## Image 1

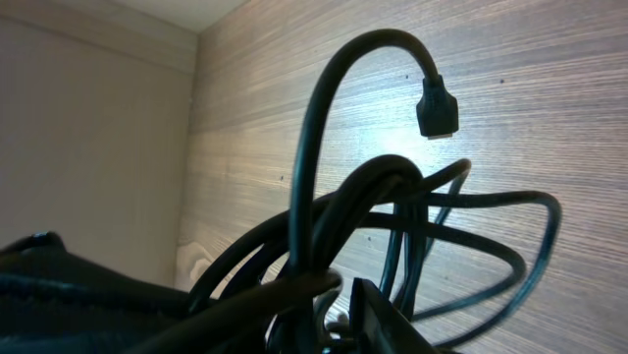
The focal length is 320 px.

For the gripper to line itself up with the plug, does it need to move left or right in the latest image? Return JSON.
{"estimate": "right"}
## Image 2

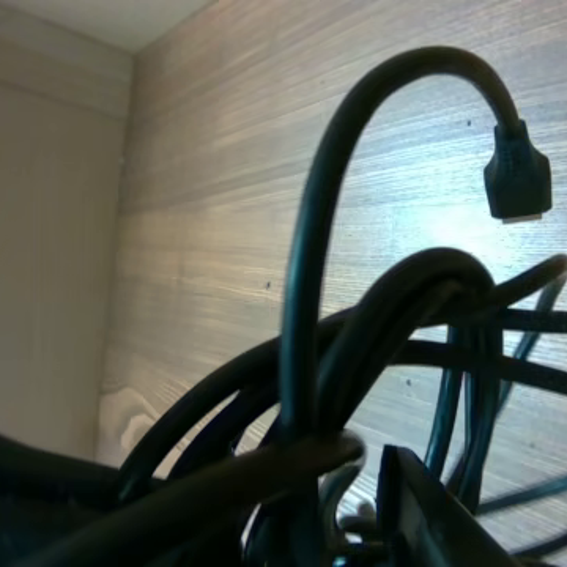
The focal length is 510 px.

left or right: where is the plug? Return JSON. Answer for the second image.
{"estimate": "right"}
